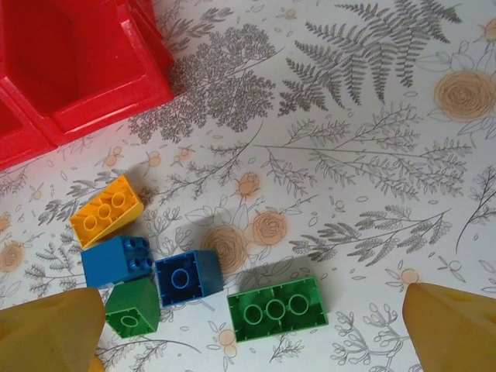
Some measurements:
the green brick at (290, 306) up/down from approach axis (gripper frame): Down 8.6 cm.
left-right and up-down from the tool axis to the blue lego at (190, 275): Left 4.1 cm, down 6.9 cm.
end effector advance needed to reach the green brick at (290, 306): 7.8 cm.
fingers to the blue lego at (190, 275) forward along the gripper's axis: 9.0 cm.
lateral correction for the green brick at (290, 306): Right 2.6 cm.
